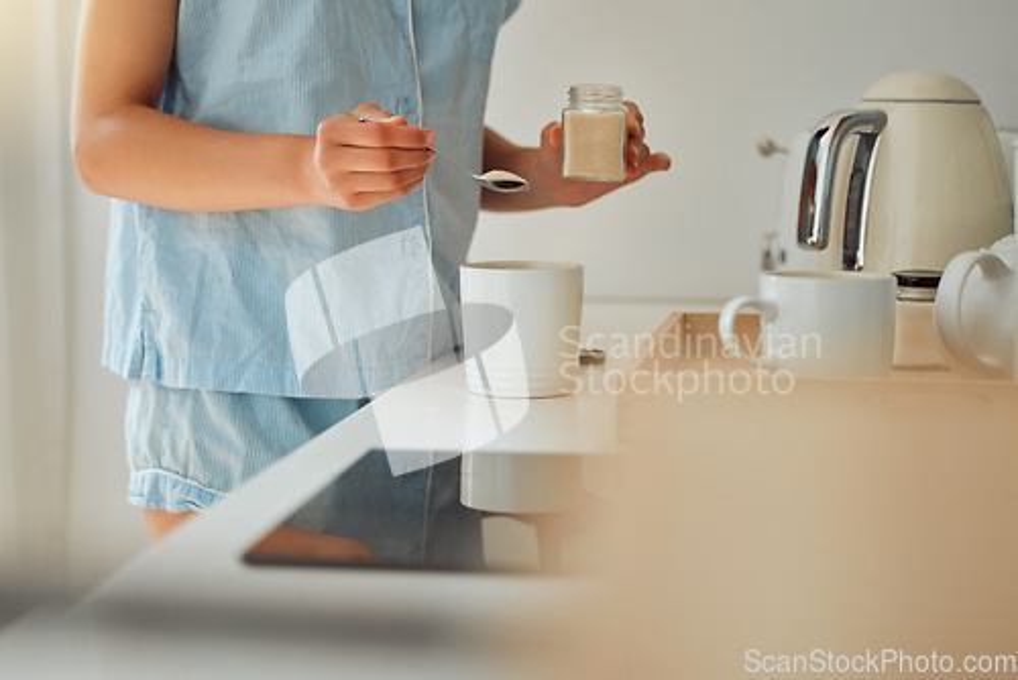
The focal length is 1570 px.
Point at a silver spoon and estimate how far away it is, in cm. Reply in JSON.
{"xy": [487, 178], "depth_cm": 118.6}
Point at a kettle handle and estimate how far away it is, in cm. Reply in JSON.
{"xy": [825, 182], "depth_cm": 117.3}
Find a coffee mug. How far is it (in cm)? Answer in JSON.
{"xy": [819, 324], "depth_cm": 100.8}
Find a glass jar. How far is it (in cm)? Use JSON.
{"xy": [917, 320], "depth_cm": 108.4}
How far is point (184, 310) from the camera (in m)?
1.28
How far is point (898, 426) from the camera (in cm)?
90.6
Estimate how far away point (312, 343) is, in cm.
128.3
